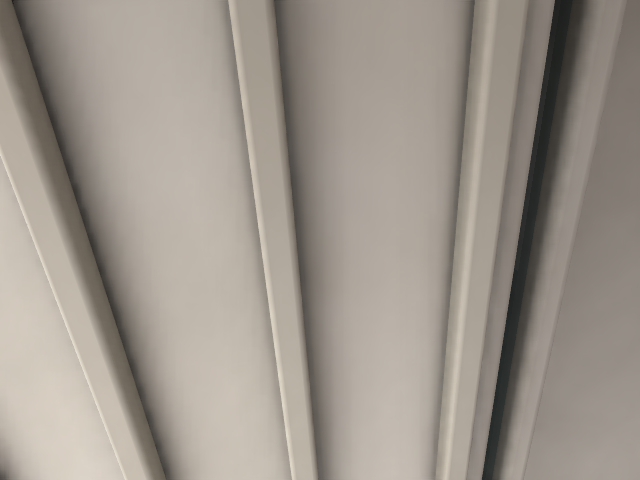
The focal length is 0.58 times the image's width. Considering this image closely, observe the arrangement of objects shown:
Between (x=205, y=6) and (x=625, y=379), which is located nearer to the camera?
(x=205, y=6)

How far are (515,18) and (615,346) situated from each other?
0.583 metres

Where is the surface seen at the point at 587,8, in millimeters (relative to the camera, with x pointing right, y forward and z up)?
(182, 258, 158)

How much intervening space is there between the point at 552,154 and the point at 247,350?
294 millimetres

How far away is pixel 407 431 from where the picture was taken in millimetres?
363

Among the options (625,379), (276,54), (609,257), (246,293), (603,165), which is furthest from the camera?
(625,379)

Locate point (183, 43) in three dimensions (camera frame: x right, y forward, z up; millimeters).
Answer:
(-81, 225, 117)

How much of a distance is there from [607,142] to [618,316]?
27.0 cm

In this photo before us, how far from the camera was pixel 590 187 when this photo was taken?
1.567 ft

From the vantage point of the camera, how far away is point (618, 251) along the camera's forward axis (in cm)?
51.7

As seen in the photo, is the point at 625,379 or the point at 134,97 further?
the point at 625,379

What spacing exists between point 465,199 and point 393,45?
11.0 centimetres

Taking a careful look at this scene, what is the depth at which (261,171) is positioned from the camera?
232 millimetres

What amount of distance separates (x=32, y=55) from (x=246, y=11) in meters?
0.131

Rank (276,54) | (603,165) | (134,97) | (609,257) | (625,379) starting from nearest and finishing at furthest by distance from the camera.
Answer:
1. (276,54)
2. (134,97)
3. (603,165)
4. (609,257)
5. (625,379)

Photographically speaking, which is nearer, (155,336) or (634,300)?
(155,336)

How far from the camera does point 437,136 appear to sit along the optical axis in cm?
25.8

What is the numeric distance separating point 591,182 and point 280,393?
1.482 feet

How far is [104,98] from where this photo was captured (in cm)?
23.2

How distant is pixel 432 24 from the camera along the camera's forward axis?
0.231 meters

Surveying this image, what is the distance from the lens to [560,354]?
580mm

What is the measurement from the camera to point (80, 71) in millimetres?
226

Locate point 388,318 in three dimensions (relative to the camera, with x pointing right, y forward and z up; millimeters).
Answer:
(56, 311, -65)
